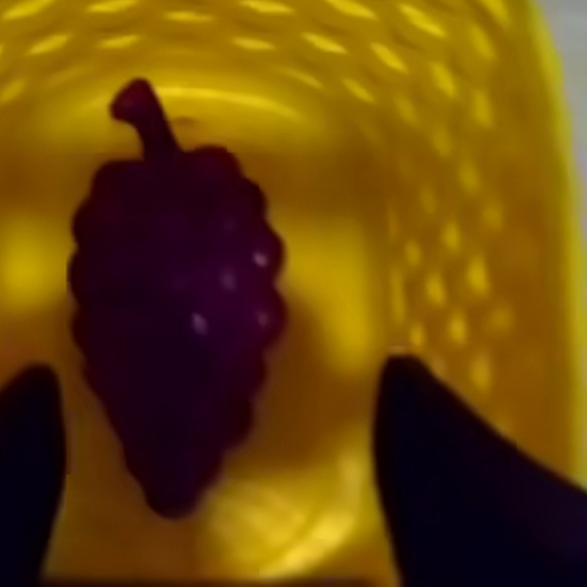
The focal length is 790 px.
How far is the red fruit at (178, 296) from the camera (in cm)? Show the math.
True span ~ 5.8 cm
Endpoints: (76, 303), (277, 291)
Span in pixels = sqrt((277 - 76)**2 + (303 - 291)**2) = 201 px
Depth = focal length * true span / span in pixels = 790 * 5.8 / 201 = 22.8 cm
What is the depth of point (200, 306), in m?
0.214
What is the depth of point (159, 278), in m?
0.214
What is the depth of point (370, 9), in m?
0.218
